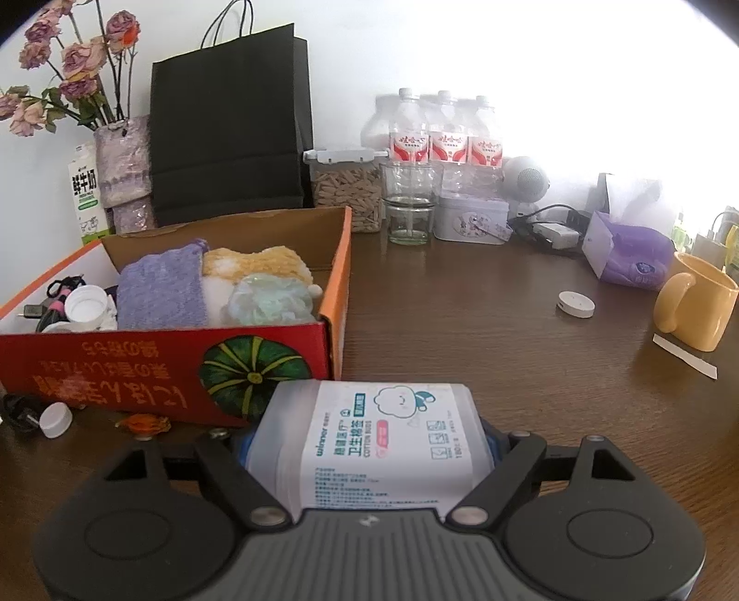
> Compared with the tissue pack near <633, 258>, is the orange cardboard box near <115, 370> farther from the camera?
No.
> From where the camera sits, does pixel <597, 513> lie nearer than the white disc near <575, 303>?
Yes.
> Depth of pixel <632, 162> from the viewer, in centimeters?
Its depth is about 49.1cm.
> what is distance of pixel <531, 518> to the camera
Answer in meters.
It's 0.052m away.
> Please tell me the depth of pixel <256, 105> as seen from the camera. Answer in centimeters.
Somewhere near 38.3cm.
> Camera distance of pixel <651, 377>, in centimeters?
Depth: 21.1cm.
